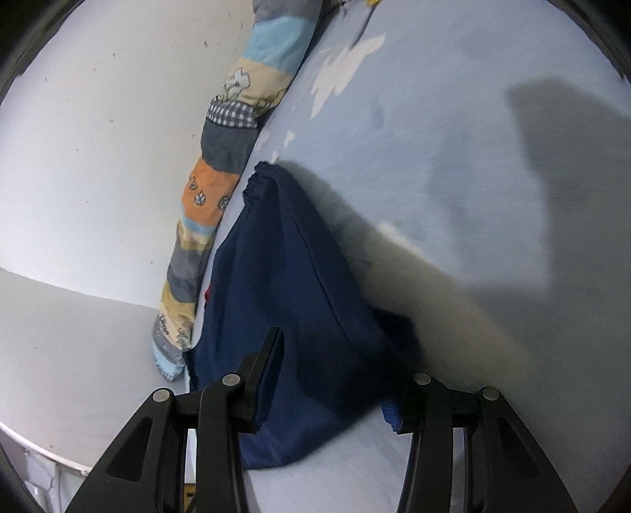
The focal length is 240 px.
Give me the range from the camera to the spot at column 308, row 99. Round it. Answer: 0.24 meters
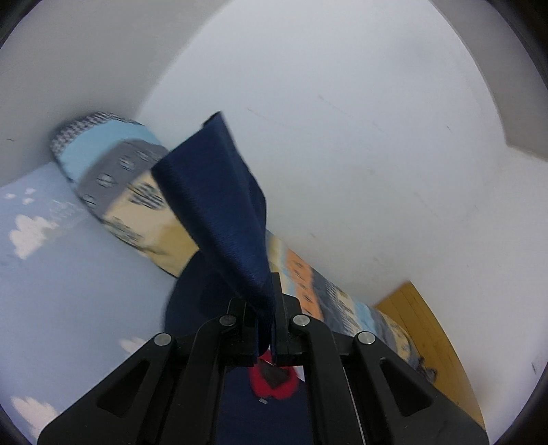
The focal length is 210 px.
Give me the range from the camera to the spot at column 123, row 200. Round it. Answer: 0.44 meters
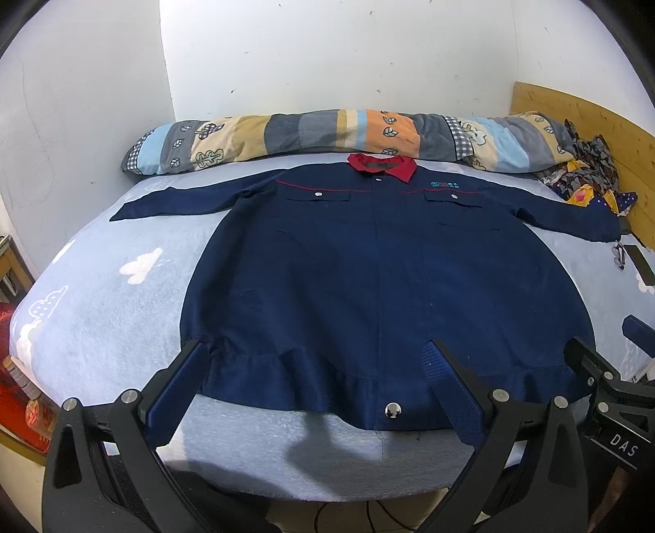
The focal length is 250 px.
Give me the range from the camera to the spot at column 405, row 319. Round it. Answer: 0.24 meters
